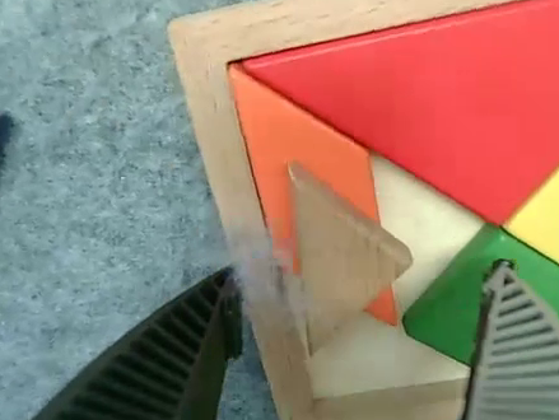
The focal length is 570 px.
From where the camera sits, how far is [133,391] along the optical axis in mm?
93

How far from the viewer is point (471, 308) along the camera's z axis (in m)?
0.141

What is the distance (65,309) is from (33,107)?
0.185ft

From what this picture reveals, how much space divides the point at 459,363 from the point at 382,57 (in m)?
0.088

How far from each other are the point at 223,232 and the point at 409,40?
2.50 inches

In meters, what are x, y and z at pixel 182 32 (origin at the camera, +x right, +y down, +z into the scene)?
(-0.019, -0.036, 0.115)

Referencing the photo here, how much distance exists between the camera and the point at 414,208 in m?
0.132

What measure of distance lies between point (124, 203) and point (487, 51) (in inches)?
3.49

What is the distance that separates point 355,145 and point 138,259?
64 millimetres

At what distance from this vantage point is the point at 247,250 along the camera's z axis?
0.434 ft

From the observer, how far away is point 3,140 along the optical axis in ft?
0.441

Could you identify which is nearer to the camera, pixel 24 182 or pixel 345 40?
pixel 345 40

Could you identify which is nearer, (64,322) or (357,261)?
(357,261)

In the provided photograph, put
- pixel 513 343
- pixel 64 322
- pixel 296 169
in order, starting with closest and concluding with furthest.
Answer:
pixel 513 343, pixel 296 169, pixel 64 322

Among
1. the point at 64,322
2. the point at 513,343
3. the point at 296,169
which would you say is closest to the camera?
the point at 513,343

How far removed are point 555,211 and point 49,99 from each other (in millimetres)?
117

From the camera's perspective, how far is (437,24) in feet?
0.369

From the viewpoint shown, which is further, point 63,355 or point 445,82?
point 63,355

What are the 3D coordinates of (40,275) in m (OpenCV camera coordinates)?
(-0.063, 0.017, 0.151)

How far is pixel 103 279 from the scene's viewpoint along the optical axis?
151mm

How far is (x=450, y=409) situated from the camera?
160 millimetres

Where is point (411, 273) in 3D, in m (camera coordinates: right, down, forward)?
(0.032, 0.015, 0.141)

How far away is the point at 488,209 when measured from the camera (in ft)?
0.424
